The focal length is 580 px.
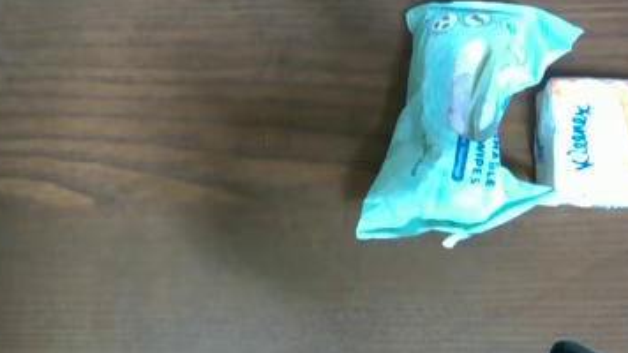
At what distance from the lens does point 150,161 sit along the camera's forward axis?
0.277 metres

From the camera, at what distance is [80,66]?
290 mm

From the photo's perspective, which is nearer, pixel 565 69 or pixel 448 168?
pixel 448 168

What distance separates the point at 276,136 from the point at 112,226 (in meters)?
0.091

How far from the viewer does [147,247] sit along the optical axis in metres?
0.267

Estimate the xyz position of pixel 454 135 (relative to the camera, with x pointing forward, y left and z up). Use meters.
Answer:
(0.236, -0.056, 0.017)

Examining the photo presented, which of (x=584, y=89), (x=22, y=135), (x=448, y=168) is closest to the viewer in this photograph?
(x=448, y=168)

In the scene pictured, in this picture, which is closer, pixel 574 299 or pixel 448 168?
pixel 448 168

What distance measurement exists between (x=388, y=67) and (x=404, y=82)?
1.1 centimetres

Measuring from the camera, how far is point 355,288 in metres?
0.264

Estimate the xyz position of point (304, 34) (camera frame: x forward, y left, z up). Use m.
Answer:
(0.294, 0.006, 0.073)

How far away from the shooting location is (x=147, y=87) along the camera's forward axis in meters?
0.287

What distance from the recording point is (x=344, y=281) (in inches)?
10.42

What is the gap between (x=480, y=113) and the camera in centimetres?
24.2

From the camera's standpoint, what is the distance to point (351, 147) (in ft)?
0.918

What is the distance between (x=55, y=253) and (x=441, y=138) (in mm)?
186

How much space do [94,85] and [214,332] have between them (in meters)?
0.139

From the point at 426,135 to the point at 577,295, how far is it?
0.336 ft

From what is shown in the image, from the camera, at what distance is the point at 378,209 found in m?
0.237

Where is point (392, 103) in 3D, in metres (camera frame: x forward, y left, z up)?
(0.285, -0.038, 0.036)

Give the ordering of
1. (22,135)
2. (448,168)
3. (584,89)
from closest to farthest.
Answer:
(448,168) < (584,89) < (22,135)

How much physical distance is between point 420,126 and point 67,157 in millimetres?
172

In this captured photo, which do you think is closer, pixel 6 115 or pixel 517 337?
pixel 517 337
